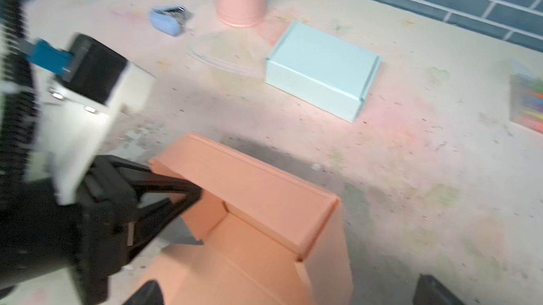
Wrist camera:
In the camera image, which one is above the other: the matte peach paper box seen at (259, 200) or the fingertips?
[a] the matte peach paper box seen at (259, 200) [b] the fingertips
a

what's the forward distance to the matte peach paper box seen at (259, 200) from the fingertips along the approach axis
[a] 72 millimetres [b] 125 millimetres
a

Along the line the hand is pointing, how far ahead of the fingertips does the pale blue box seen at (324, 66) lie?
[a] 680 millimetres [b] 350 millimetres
b

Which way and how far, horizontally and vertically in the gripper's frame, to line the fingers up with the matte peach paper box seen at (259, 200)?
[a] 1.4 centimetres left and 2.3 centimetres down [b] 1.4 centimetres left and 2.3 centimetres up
a

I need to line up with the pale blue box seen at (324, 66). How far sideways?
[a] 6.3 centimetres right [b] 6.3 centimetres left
a

